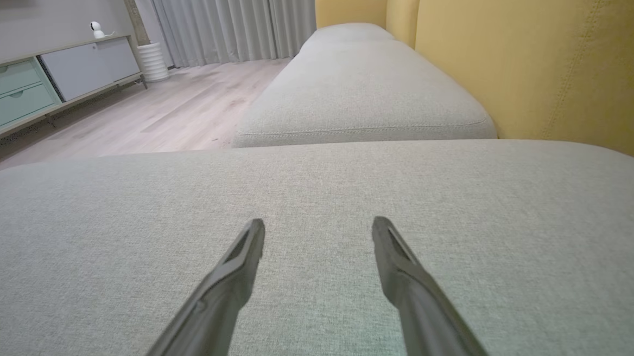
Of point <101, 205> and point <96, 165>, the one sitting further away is point <96, 165>.
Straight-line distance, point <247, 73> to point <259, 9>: 38.6 in.
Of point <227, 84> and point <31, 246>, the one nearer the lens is point <31, 246>.
